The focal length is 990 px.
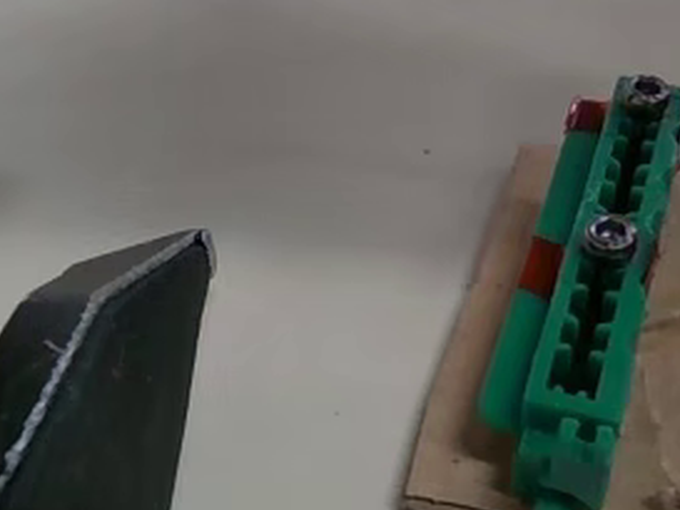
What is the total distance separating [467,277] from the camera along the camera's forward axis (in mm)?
113

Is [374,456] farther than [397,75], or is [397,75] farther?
[397,75]

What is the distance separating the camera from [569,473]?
8.6 cm

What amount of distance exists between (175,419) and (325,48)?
65mm

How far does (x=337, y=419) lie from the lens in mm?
103

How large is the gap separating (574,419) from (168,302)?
37 millimetres

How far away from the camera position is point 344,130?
0.425 ft

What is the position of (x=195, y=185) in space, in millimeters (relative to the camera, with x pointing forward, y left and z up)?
(125, 17, 9)

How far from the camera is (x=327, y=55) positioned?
14.0 cm

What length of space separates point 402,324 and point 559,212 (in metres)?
0.02

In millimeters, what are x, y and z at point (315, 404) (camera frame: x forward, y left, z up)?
(104, 2, -15)

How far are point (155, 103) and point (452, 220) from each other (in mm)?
44

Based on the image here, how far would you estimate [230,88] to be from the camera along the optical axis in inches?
5.36

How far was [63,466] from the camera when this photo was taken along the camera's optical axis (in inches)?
2.71

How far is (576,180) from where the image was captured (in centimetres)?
10.7

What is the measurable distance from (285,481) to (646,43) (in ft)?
0.27

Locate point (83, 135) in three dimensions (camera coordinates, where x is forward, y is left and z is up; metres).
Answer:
(0.132, 0.033, 0.016)

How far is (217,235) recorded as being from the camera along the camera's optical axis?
0.12 metres
